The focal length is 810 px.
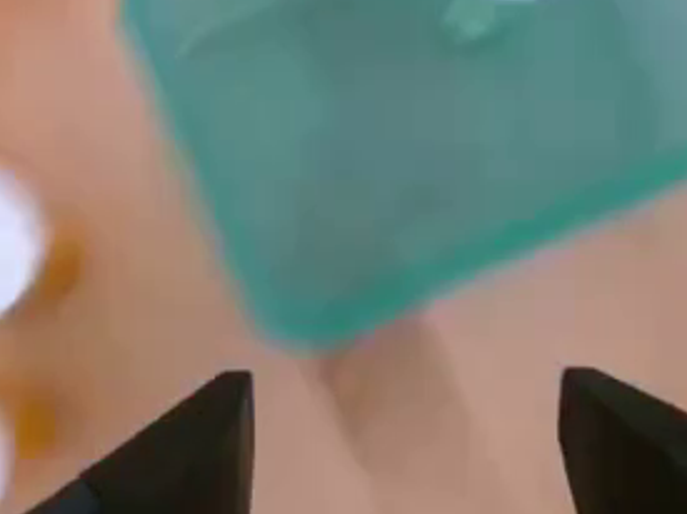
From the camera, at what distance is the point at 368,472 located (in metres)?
0.31

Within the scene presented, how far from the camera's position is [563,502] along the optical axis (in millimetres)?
313

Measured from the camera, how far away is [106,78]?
0.984 ft

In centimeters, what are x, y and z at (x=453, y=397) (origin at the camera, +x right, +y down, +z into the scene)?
(4.2, 5.4, 31.0)

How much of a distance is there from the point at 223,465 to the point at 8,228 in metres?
0.17

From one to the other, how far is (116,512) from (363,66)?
10.30 inches

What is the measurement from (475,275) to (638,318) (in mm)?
67

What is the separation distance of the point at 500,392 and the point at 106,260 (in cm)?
15.8

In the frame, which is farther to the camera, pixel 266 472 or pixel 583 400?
pixel 266 472

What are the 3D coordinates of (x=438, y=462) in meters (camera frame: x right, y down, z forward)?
(0.036, 0.079, 0.309)

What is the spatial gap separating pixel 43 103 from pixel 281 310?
4.58 inches

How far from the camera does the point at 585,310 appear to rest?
31.7 centimetres

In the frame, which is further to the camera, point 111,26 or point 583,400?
point 111,26

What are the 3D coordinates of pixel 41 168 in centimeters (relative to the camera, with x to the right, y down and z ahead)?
(-11.1, -3.3, 29.7)

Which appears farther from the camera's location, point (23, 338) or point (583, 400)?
point (23, 338)

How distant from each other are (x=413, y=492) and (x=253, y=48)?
17.9 centimetres

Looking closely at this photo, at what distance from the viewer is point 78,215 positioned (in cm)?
29.7

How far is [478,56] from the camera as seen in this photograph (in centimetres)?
31.3

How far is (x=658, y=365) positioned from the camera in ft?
1.04

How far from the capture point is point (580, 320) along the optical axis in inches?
12.45

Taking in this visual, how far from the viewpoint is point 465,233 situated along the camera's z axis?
0.31m
